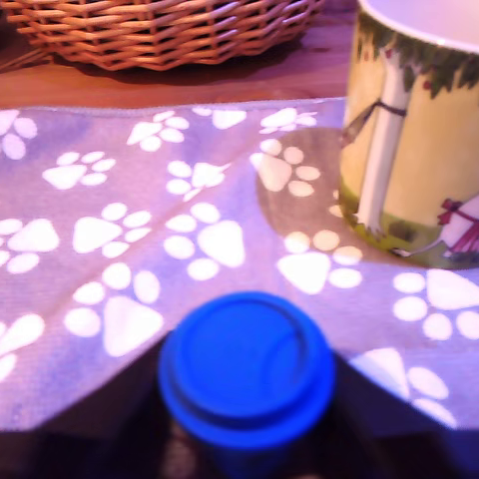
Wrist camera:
(1) Is the coffee capsule more than 0.02 meters in width?
Solution: Yes
(2) the depth at the coffee capsule?
Solution: That's 0.090 meters.
(3) Tell me how far into the scene the cup sits, measured from the camera.
Solution: Around 0.125 meters.
